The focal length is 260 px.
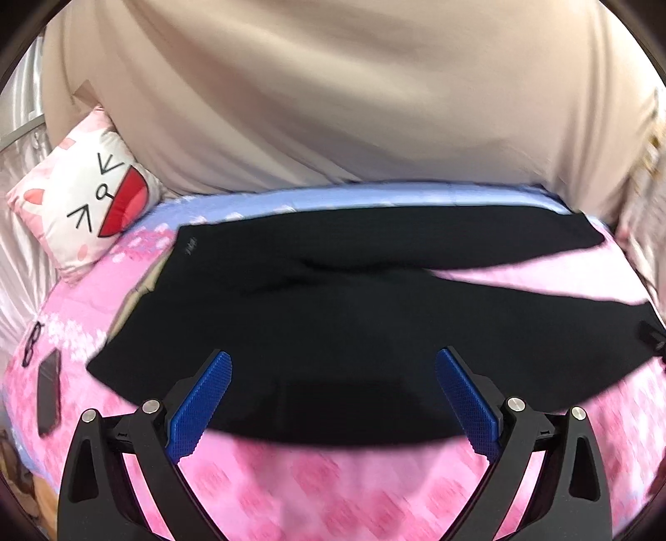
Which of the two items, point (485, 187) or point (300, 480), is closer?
point (300, 480)

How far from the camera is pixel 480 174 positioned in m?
0.403

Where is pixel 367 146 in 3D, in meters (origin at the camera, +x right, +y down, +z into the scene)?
(0.054, -0.216, 0.377)

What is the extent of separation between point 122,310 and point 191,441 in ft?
1.187

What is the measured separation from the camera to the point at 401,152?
378mm

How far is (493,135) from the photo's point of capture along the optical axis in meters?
0.309

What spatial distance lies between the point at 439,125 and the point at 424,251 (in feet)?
0.662

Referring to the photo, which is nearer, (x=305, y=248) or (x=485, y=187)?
(x=305, y=248)

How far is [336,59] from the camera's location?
0.834 ft

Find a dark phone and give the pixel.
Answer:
(48, 391)

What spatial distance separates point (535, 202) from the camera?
0.408 metres

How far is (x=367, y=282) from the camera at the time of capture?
0.289 metres

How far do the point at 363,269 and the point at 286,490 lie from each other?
0.248m

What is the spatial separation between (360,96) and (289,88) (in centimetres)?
10.3

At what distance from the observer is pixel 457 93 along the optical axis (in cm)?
26.6

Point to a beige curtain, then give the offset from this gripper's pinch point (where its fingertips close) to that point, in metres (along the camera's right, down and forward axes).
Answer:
(333, 92), offset (0.000, -0.298, 0.163)

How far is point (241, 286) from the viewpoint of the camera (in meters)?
0.288

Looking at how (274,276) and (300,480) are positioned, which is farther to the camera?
(274,276)

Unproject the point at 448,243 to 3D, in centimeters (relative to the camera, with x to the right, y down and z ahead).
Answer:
(15.7, -4.9, 32.7)
